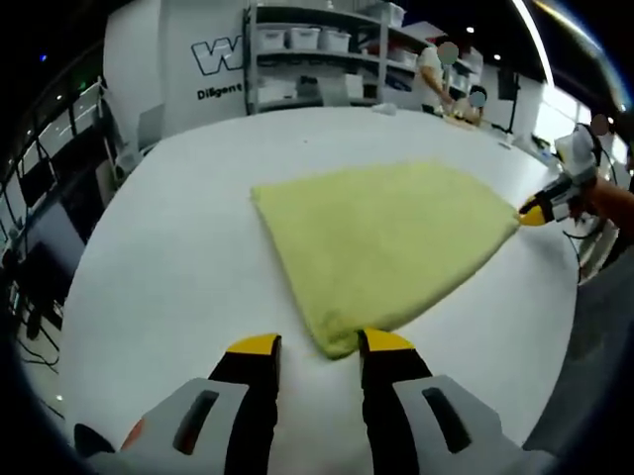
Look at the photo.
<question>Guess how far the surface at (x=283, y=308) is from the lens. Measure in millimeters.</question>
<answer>150 millimeters</answer>
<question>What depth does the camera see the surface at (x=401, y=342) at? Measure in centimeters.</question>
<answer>9.1 centimeters</answer>
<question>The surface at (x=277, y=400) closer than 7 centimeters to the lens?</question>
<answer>No</answer>
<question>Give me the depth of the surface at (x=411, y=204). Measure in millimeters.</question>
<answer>229 millimeters</answer>
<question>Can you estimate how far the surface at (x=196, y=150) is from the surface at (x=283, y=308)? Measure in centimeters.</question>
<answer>50.3 centimeters</answer>
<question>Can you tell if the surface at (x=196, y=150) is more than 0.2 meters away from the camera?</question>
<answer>Yes</answer>
